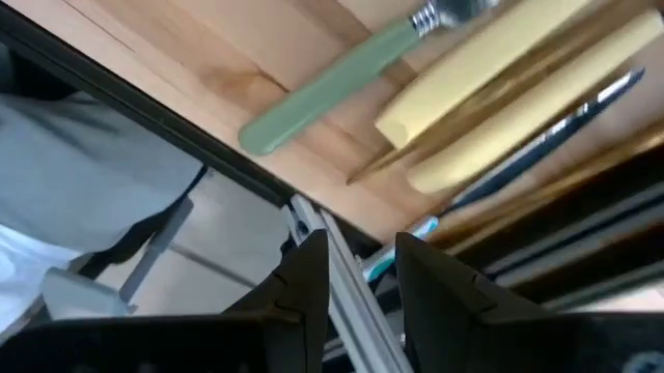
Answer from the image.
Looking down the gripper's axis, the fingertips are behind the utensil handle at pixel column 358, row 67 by 0.052 metres.
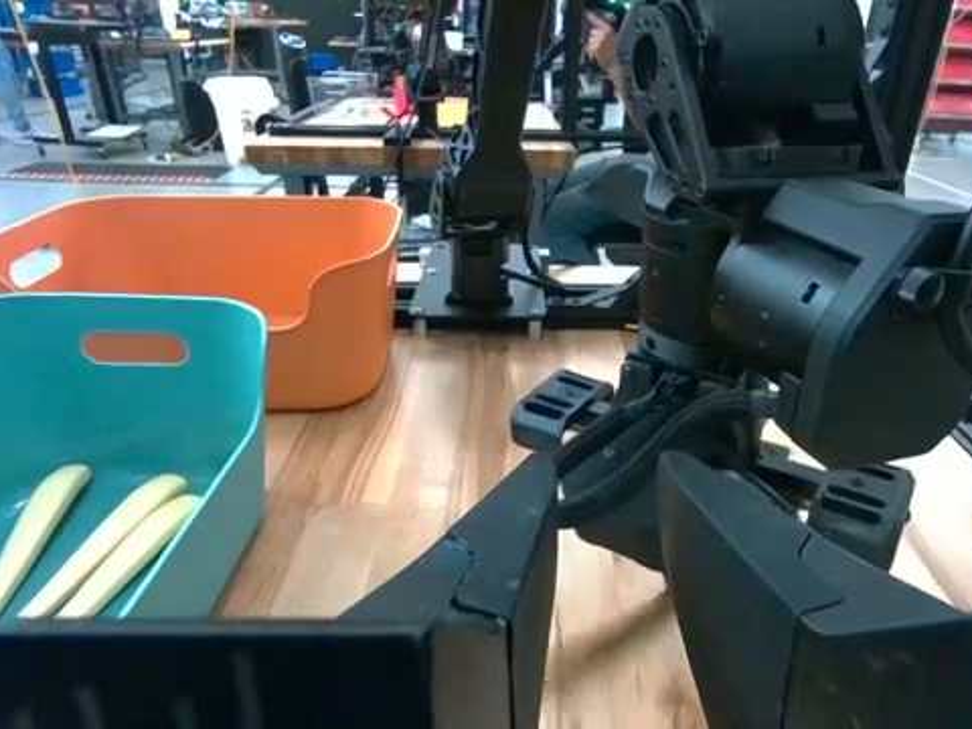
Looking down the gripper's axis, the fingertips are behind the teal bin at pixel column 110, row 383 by 0.264 metres.
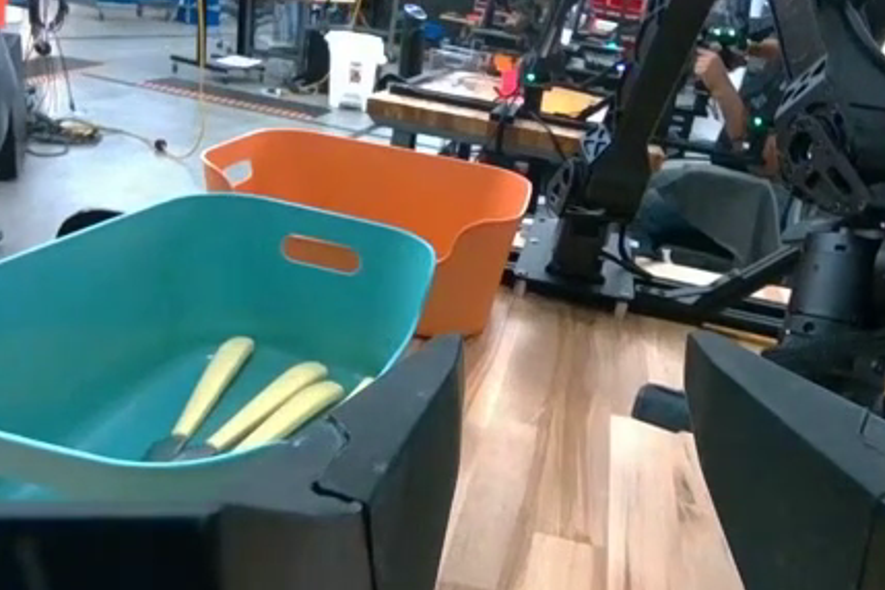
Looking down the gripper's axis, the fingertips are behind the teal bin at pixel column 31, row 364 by 0.209 metres.
